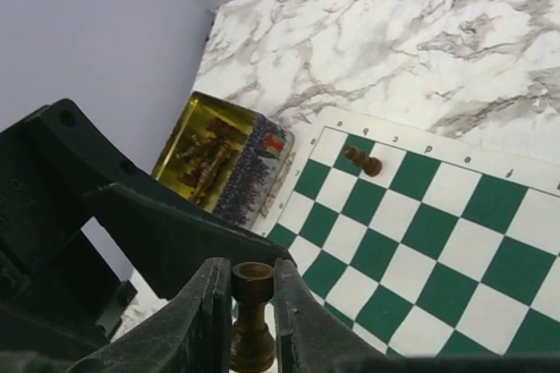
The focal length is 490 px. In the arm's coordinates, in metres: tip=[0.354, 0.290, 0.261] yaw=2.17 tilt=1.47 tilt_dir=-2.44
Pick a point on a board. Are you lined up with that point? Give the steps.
Board: pixel (485, 251)
Going straight down, the gripper lands at: (252, 270)
Offset right in the image ≈ -0.012 m, ignoring height (the point only appears right of the landing spot because of the viewpoint)
Offset up in the image ≈ 0.093 m
Image right, in the arm's axes = (cos(yaw), sin(yaw)) = (cos(2.17), sin(2.17)) = (-0.564, 0.826)
Image up, in the arm's axes = (-sin(yaw), cos(yaw)) = (-0.826, -0.564)
Move = offset right · image right + offset up · image up = -0.012 · (-0.564, 0.826) + 0.093 · (-0.826, -0.564) = (-0.070, -0.062) m
New position = tip + move = (0.354, 0.290) + (-0.070, -0.062) = (0.284, 0.228) m
Distance to move = √((-0.070)² + (-0.062)²) = 0.094 m
Lined up (within 0.02 m)? 0.094 ≥ 0.02, so no
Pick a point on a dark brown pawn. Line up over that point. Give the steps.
Dark brown pawn: pixel (368, 164)
Going straight down, the gripper lands at: (252, 270)
Offset right in the image ≈ -0.085 m, ignoring height (the point only appears right of the landing spot because of the viewpoint)
Offset up in the image ≈ 0.198 m
Image right, in the arm's axes = (cos(yaw), sin(yaw)) = (cos(2.17), sin(2.17)) = (-0.564, 0.826)
Image up, in the arm's axes = (-sin(yaw), cos(yaw)) = (-0.826, -0.564)
Move = offset right · image right + offset up · image up = -0.085 · (-0.564, 0.826) + 0.198 · (-0.826, -0.564) = (-0.116, -0.182) m
New position = tip + move = (0.354, 0.290) + (-0.116, -0.182) = (0.238, 0.108) m
Distance to move = √((-0.116)² + (-0.182)²) = 0.216 m
Lined up before the move (within 0.02 m)? 0.216 ≥ 0.02, so no
